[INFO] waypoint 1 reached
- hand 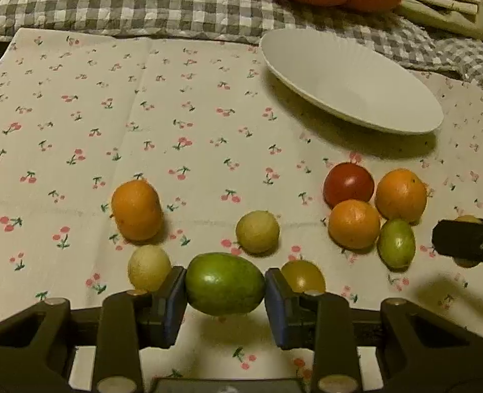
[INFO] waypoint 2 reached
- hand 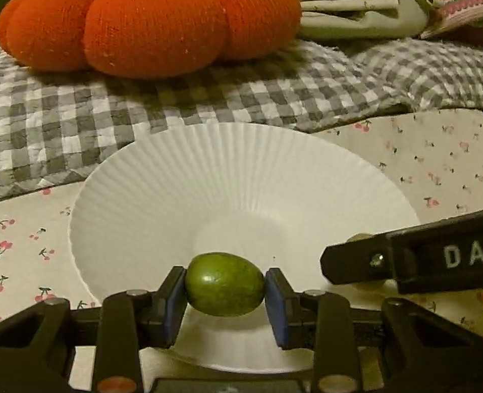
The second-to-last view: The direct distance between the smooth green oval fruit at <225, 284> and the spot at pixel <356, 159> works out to 22.8 cm.
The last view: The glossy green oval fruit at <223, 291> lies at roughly 13.9 cm from the camera.
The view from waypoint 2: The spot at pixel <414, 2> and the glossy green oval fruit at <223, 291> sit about 59.2 cm from each other.
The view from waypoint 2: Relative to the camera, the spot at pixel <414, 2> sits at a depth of 51.3 cm.
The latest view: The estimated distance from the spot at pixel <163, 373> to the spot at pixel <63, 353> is 10.5 cm.
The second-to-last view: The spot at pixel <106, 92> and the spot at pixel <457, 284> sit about 35.1 cm from each other.
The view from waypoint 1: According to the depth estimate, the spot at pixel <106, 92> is 34.1 cm from the camera.
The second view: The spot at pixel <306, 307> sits 11.2 cm from the camera.
